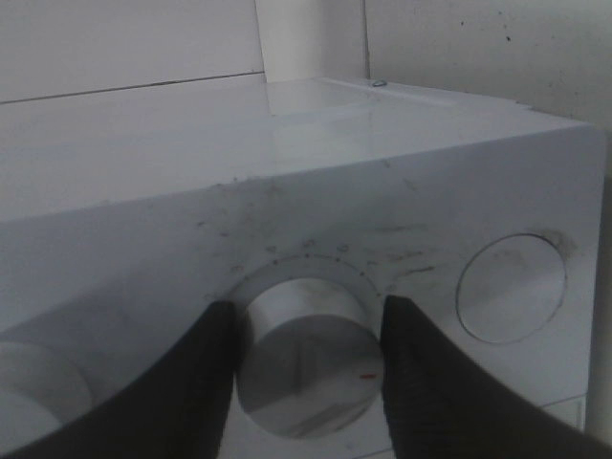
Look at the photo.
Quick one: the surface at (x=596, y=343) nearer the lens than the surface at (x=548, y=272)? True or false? False
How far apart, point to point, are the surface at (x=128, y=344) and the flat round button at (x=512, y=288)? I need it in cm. 10.8
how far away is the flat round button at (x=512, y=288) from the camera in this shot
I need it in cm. 14.1
